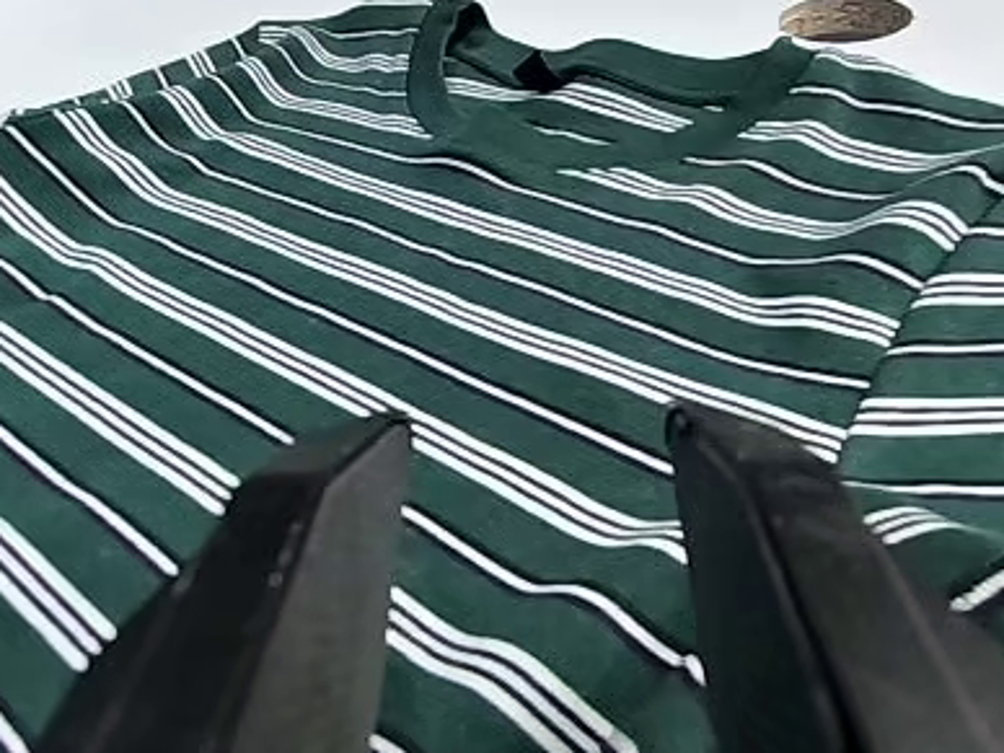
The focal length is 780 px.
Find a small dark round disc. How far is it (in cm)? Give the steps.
Pixel: (847, 14)
Endpoints: (780, 19), (912, 19)
Apparent span = 912 - 780 = 132 px
Actual span ~ 4.9 cm
Distance = focal length * actual span / apparent span = 780 * 4.9 / 132 = 29.0 cm
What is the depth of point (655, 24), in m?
0.34
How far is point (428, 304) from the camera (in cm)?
22.1
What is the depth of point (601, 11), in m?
0.35
